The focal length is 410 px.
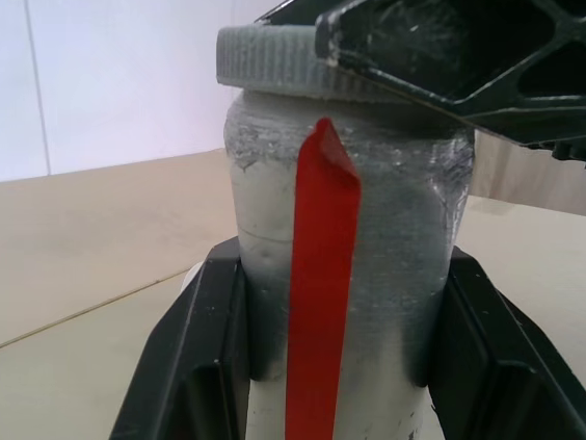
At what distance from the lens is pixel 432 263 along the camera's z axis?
0.219 feet

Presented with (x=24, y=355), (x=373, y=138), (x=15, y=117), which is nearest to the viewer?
(x=373, y=138)

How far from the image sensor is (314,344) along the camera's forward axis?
0.224ft

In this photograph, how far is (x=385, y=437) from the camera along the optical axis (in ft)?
0.260

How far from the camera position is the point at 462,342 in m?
0.065

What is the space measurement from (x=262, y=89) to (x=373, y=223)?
2.6cm

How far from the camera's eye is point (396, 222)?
2.41 inches

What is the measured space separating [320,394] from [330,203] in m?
0.036

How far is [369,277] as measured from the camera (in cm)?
6.4

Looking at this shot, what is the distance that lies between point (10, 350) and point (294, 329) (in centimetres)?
22.4

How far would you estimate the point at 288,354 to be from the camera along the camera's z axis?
70 millimetres

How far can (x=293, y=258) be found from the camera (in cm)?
6.4

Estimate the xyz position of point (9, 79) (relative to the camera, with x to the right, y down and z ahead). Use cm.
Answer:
(-35.9, -17.8, 51.1)

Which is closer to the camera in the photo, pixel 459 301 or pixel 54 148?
pixel 459 301

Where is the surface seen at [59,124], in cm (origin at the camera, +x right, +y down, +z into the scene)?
(-33.0, -13.5, 57.2)

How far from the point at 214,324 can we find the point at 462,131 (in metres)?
0.048

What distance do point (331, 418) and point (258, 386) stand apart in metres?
0.016

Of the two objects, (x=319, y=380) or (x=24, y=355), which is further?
(x=24, y=355)

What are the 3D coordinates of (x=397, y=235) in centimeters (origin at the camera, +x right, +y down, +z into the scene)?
(1.6, 0.2, 6.2)

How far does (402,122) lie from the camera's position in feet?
0.193

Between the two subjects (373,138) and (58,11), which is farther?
(58,11)

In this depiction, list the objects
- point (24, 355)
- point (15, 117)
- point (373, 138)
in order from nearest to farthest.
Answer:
point (373, 138) → point (24, 355) → point (15, 117)

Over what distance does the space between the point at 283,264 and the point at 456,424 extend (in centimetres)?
3.9
